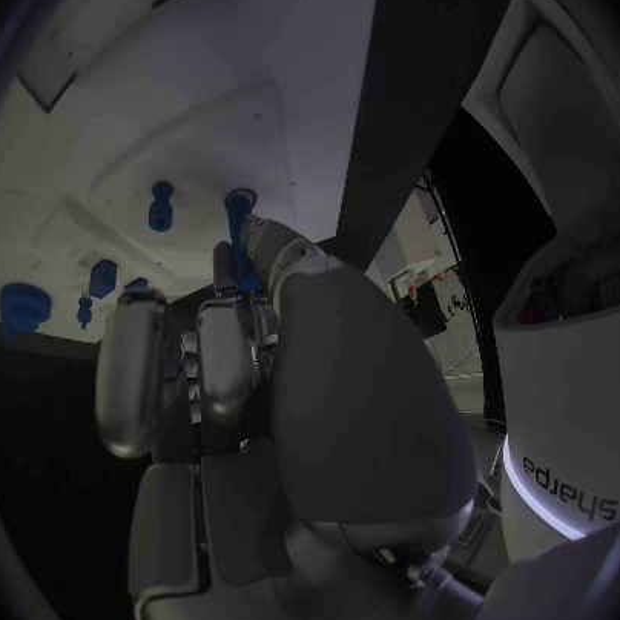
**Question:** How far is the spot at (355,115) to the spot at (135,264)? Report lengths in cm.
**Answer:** 18.8

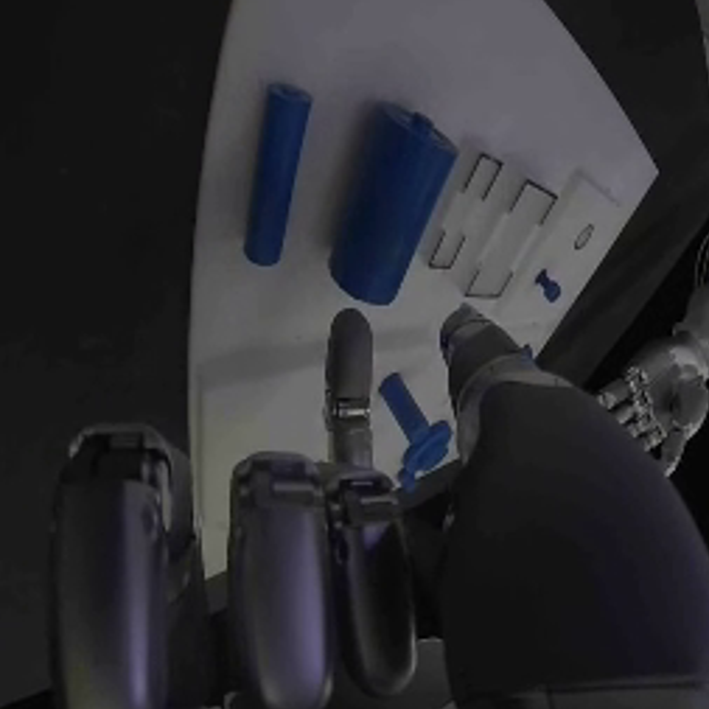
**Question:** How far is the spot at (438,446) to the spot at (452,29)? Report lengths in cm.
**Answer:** 30.7

